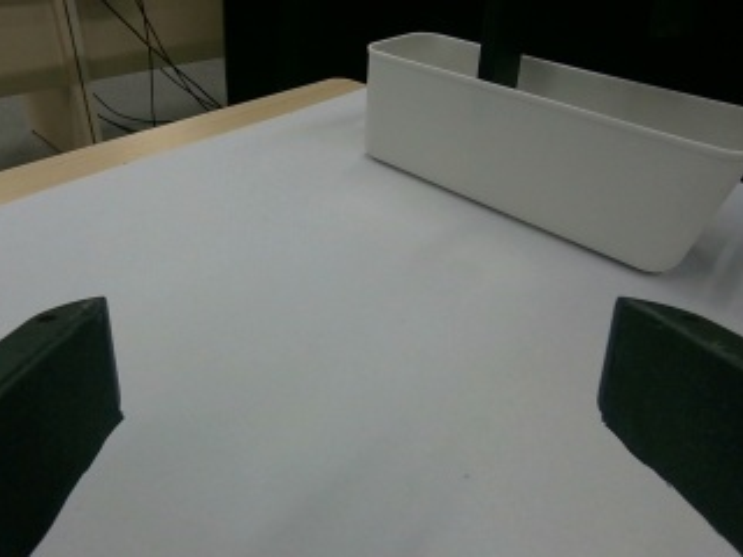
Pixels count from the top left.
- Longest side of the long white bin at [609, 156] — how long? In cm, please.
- 25.6 cm
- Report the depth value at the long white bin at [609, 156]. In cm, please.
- 32.1 cm
